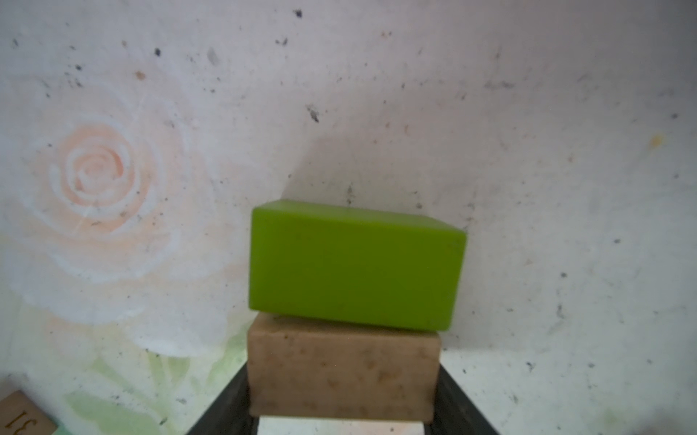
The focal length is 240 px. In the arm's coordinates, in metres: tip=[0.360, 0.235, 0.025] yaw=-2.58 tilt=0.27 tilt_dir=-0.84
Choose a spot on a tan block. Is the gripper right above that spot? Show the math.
Tan block: at (341, 372)
Spot straight below the gripper: (339, 368)
Error right in the image ≈ 0.001 m
Error up in the image ≈ 0.013 m
Image right, in the arm's axes = (cos(yaw), sin(yaw)) = (cos(-2.58), sin(-2.58)) = (-0.846, -0.533)
Image up, in the arm's axes = (-sin(yaw), cos(yaw)) = (0.533, -0.846)
Move = error right × image right + error up × image up = 0.001 × (-0.846, -0.533) + 0.013 × (0.533, -0.846) = (0.006, -0.012) m
New position = tip + move = (0.360, 0.235) + (0.006, -0.012) = (0.366, 0.223) m
Length of the move = √(0.006² + (-0.012)²) = 0.013 m
Lined up (within 0.02 m)? 0.013 < 0.02, so yes
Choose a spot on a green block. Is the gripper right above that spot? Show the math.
Green block: at (354, 267)
Spot straight below the gripper: (339, 368)
Error right in the image ≈ 0.005 m
Error up in the image ≈ 0.044 m
Image right, in the arm's axes = (cos(yaw), sin(yaw)) = (cos(-2.58), sin(-2.58)) = (-0.846, -0.533)
Image up, in the arm's axes = (-sin(yaw), cos(yaw)) = (0.533, -0.846)
Move = error right × image right + error up × image up = 0.005 × (-0.846, -0.533) + 0.044 × (0.533, -0.846) = (0.019, -0.040) m
New position = tip + move = (0.360, 0.235) + (0.019, -0.040) = (0.379, 0.195) m
Length of the move = √(0.019² + (-0.040)²) = 0.044 m
Lined up (within 0.02 m)? 0.044 ≥ 0.02, so no
